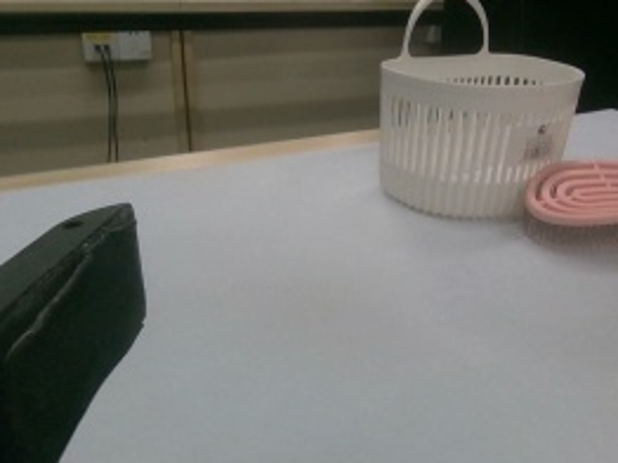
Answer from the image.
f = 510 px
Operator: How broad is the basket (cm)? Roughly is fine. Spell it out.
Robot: fourteen centimetres
